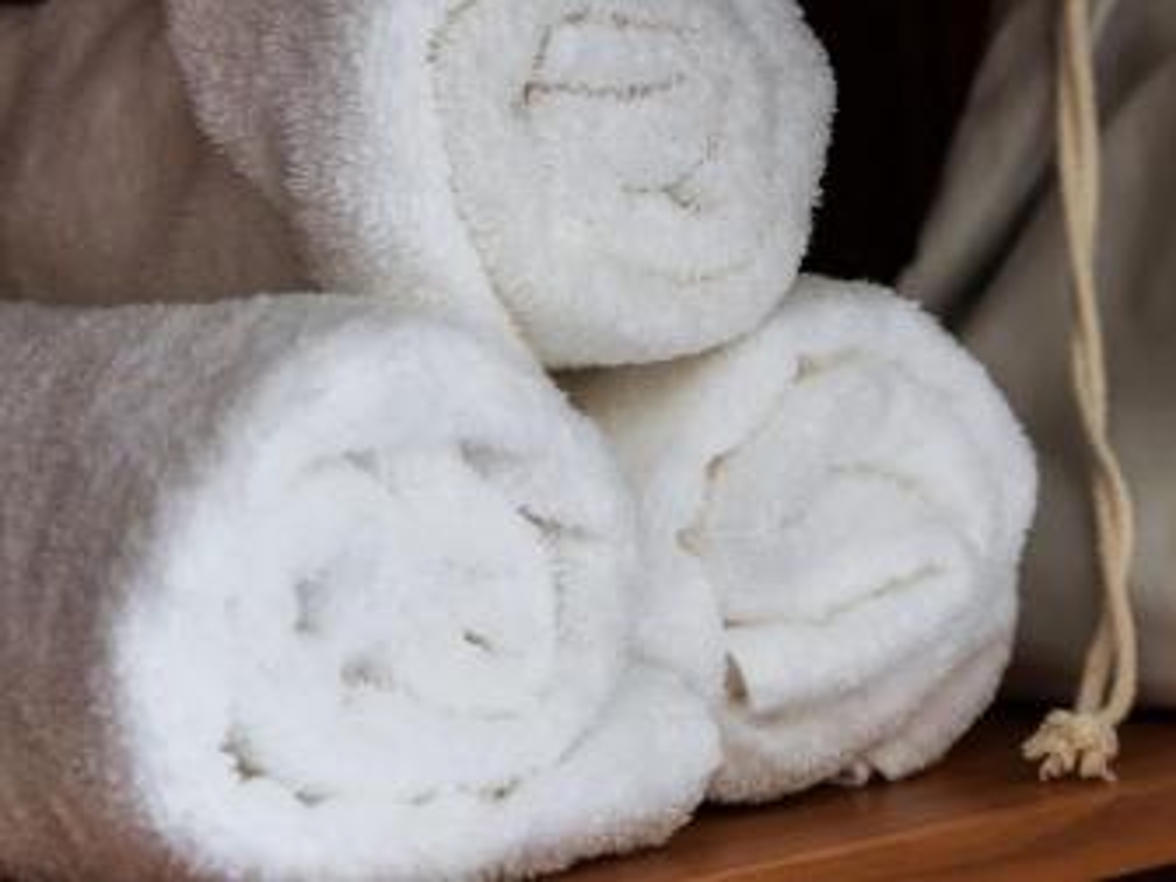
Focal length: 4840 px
depth from camera for the rolled white towel @ <834, 530>
a: 1.19 m
b: 2.15 m
a: 1.19 m
The rolled white towel @ <834, 530> width?
a: 0.06 m
b: 0.12 m
c: 0.18 m
d: 0.09 m
b: 0.12 m
